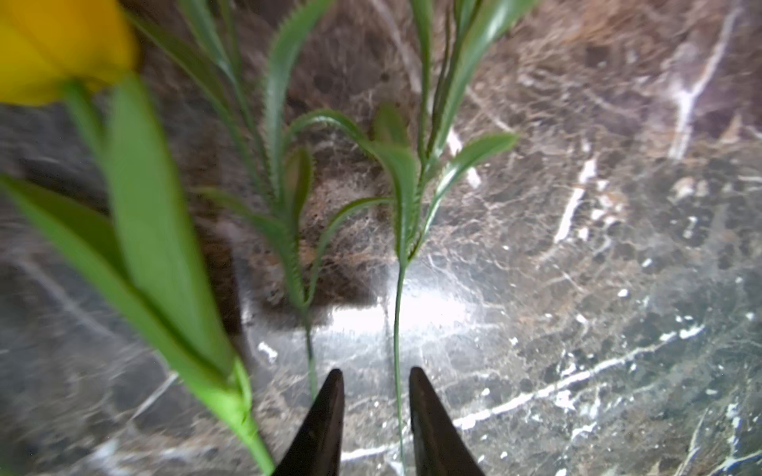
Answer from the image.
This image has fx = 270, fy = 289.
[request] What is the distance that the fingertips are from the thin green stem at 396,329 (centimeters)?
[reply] 3.0
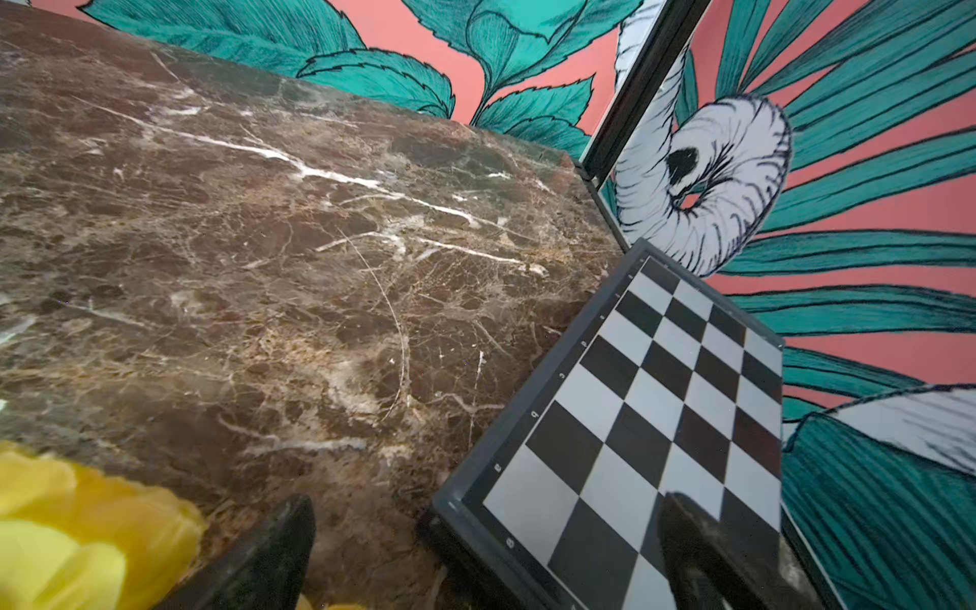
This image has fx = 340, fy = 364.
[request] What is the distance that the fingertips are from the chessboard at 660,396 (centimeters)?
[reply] 12.5
